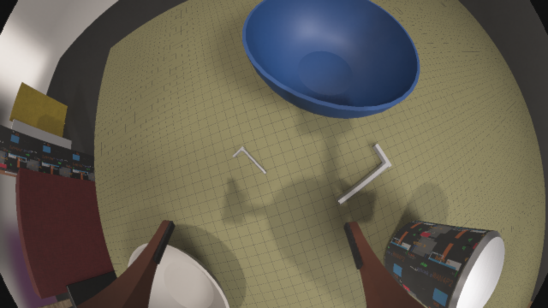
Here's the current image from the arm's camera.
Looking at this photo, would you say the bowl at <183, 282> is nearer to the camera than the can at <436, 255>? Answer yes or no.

No.

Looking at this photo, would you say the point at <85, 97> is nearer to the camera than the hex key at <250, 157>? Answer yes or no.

No.

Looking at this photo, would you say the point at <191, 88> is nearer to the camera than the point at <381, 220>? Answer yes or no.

No.

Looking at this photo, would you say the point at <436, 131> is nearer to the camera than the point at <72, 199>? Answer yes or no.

Yes.

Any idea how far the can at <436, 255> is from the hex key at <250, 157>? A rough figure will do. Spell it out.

Seven inches.

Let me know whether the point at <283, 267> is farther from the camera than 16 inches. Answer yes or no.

No.

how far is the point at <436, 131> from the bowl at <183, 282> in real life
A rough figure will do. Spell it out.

Fourteen inches.

